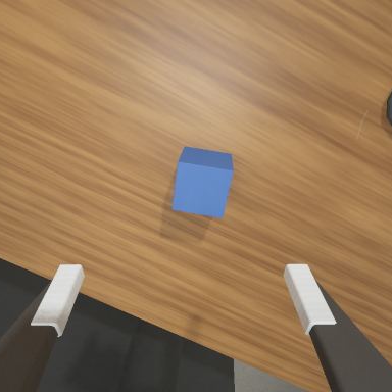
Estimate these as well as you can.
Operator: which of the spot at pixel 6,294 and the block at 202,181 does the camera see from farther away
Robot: spot at pixel 6,294
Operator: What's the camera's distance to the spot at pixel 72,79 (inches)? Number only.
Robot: 7.4
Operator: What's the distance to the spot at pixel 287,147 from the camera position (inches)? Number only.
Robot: 7.8
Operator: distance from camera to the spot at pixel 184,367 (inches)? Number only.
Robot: 24.3
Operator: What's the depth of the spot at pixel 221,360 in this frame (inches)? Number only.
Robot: 26.7
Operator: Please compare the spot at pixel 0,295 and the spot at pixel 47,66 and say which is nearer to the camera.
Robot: spot at pixel 47,66
